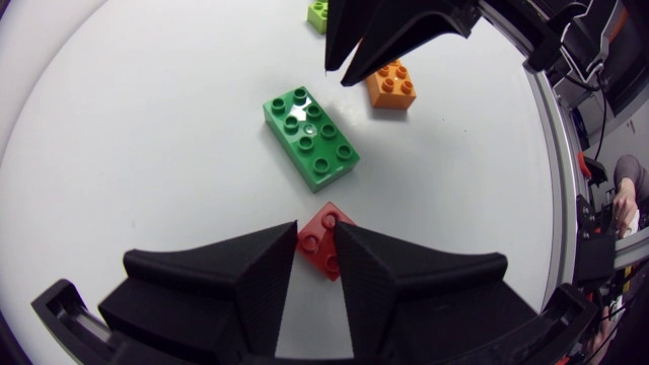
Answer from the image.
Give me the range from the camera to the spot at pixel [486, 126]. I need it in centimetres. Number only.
18.3
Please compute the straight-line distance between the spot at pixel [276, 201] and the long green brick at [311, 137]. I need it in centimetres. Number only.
4.4
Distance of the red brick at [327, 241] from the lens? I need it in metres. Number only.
0.128
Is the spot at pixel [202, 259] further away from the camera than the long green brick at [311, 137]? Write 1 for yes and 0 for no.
0
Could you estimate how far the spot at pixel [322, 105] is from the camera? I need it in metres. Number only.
0.168
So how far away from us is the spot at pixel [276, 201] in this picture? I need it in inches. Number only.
5.5
